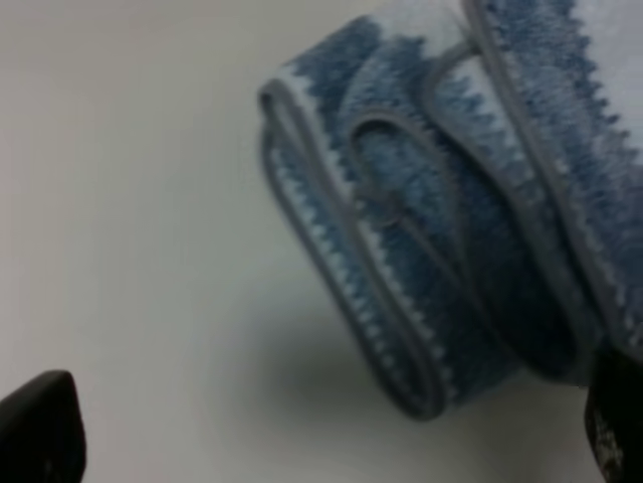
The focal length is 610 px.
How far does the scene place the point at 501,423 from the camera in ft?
0.97

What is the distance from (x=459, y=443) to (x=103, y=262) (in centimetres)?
18.1

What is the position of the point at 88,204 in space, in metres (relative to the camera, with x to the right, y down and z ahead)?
(-0.095, -0.014, 0.252)

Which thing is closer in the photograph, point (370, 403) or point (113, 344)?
point (113, 344)

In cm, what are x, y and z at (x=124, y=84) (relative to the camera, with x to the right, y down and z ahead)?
(-8.4, -6.6, 26.1)

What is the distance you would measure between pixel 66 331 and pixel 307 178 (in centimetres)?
11.8

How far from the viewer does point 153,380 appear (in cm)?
25.5

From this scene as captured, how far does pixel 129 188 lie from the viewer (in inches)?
10.12

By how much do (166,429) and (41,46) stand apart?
166mm

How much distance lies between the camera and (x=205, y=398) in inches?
10.29

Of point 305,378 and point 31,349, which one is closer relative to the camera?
point 31,349

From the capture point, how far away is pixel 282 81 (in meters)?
0.26

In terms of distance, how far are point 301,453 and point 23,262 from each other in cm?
14.3

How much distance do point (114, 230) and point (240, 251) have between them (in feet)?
0.17

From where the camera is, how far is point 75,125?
256 millimetres

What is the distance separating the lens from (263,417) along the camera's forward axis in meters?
0.27

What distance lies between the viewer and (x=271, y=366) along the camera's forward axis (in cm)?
27.1

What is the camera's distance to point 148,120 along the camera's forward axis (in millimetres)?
262

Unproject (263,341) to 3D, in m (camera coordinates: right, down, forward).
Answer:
(-0.026, 0.045, 0.270)

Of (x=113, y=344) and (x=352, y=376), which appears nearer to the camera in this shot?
(x=113, y=344)

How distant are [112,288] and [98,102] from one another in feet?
0.26
